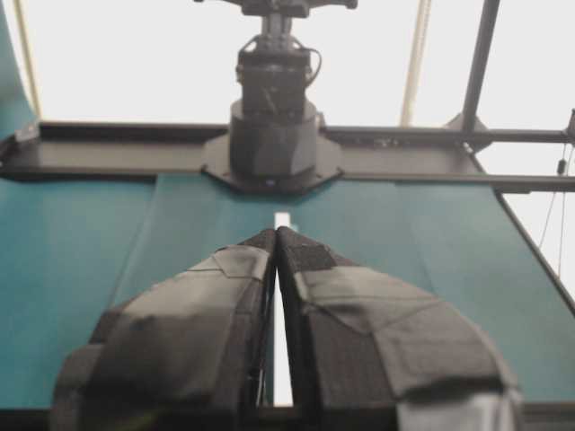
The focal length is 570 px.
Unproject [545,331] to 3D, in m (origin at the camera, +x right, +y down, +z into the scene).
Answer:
(0.220, 0.098, 0.466)

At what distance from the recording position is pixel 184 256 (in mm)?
569

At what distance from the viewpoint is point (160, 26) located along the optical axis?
46.59 inches

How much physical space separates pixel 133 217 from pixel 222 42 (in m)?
0.658

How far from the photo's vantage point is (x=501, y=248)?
0.576 metres

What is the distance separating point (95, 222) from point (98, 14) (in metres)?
0.707

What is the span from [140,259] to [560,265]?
1.385 feet

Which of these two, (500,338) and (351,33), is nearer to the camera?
(500,338)

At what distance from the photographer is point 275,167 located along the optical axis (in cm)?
69.3

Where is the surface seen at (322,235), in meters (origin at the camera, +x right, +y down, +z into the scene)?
(0.047, 0.025, 0.602)

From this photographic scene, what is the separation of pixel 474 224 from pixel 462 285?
117mm

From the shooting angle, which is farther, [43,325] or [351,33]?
[351,33]

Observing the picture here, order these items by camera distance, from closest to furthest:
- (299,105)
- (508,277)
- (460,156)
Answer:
(508,277)
(299,105)
(460,156)

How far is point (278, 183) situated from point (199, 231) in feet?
0.425

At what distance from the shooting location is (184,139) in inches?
33.54

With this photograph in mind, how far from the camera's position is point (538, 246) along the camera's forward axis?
1.873ft

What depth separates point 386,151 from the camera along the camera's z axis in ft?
2.637

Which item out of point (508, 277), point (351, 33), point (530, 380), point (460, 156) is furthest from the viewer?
point (351, 33)

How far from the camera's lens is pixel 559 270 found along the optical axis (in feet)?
1.865

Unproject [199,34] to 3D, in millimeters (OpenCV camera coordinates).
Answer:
(-161, -369, 1188)

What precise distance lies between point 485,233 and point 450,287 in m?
0.114

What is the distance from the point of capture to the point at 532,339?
459 mm

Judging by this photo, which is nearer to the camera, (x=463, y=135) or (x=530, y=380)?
(x=530, y=380)
